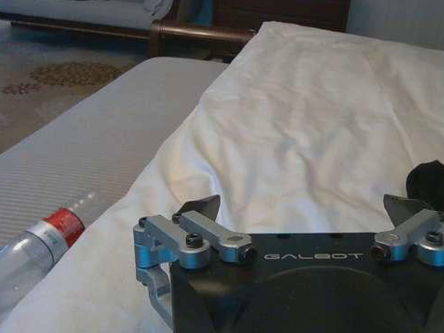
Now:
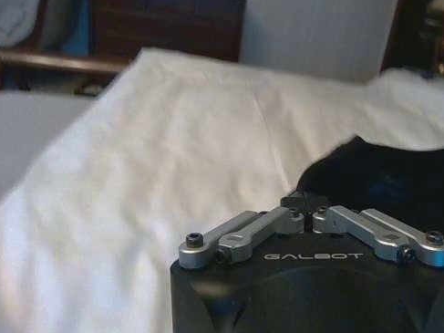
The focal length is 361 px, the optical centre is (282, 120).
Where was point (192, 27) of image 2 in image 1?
[302, 3]
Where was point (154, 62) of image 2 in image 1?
[276, 31]
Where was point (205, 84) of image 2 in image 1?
[321, 47]
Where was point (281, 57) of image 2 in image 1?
[387, 30]
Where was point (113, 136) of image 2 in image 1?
[255, 81]
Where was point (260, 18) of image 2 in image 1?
out of view
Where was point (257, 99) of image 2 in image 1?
[368, 60]
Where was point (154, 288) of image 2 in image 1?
[302, 168]
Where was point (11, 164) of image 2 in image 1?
[176, 105]
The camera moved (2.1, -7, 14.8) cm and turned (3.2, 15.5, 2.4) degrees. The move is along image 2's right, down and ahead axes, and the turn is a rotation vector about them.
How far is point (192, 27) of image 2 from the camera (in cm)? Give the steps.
In image 1: (302, 3)
Lens distortion: small
With the camera's turn undone = (302, 3) rotated by (-3.2, -15.5, -2.4) degrees = (199, 24)
Shift in x = 199 − 192 = 7 px, too small to triangulate
Estimated depth ≈ 276.7 cm
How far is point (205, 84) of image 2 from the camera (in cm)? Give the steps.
In image 1: (321, 47)
Lens distortion: small
With the camera's turn undone = (321, 47) rotated by (-3.2, -15.5, -2.4) degrees = (220, 68)
Shift in y = 68 − 84 = -16 px
Pixels from centre = 68 − 120 = -52 px
Depth = (focal length × move down − pixels from centre × move ahead) / shift = (361 × (-7) − (-52) × 14.8) / (-16) = (-2527 − (-769.6)) / (-16) = -1757.4 / (-16) = 109.8 cm
